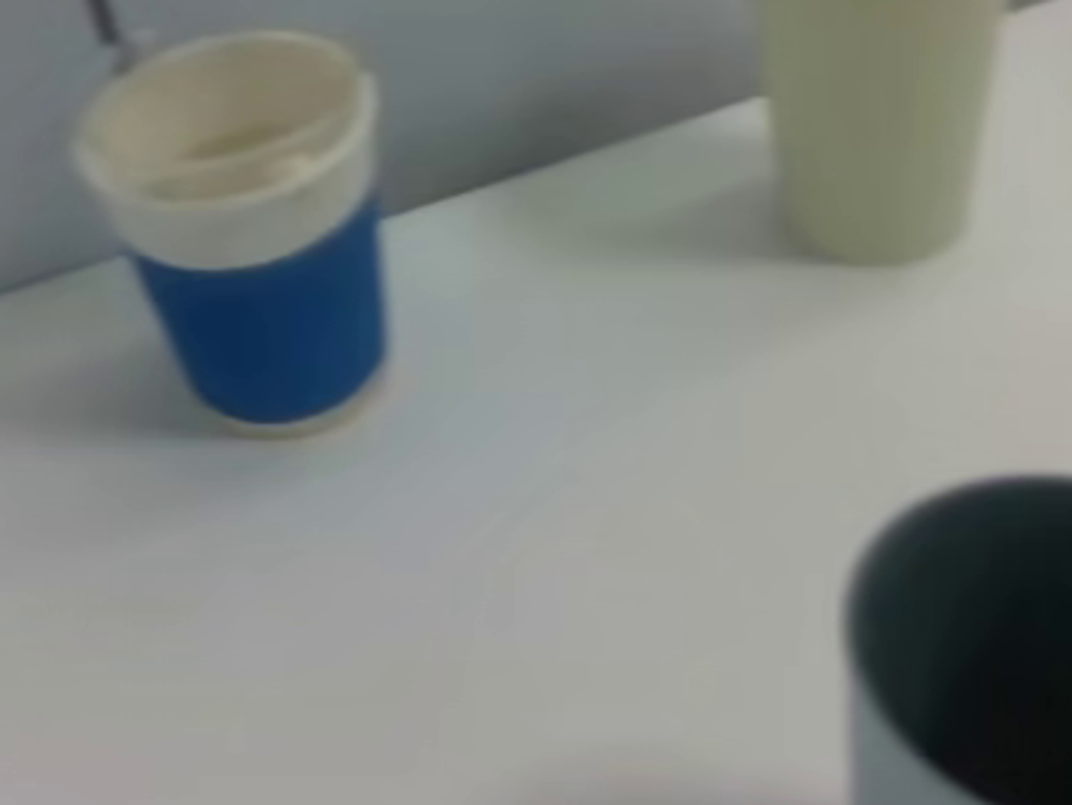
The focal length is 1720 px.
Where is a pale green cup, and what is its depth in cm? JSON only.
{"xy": [877, 29], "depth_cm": 49.0}
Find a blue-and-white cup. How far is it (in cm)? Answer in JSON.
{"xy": [243, 228], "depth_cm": 46.2}
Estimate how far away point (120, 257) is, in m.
0.614
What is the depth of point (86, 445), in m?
0.518
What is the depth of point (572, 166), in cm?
62.8
